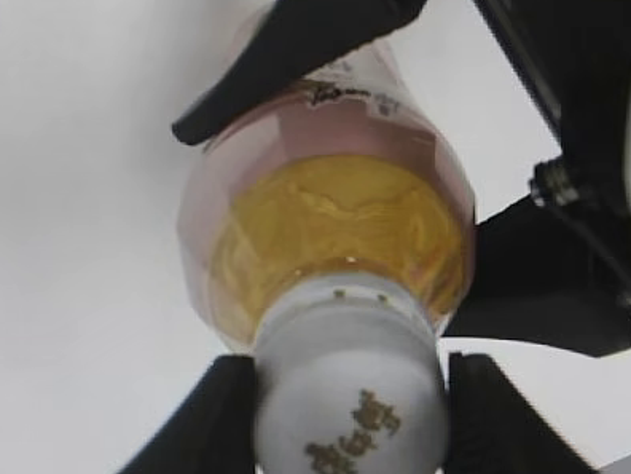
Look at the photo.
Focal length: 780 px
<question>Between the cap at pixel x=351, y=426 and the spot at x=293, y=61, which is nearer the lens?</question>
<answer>the cap at pixel x=351, y=426</answer>
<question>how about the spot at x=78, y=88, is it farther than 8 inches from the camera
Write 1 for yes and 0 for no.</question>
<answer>1</answer>
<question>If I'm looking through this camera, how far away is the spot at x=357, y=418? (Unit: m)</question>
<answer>0.102 meters</answer>
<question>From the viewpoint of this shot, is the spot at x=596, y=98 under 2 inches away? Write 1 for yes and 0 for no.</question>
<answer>0</answer>
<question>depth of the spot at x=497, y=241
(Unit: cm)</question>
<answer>17.3 centimeters</answer>
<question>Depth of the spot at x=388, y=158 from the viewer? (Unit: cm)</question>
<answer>13.6 centimeters</answer>
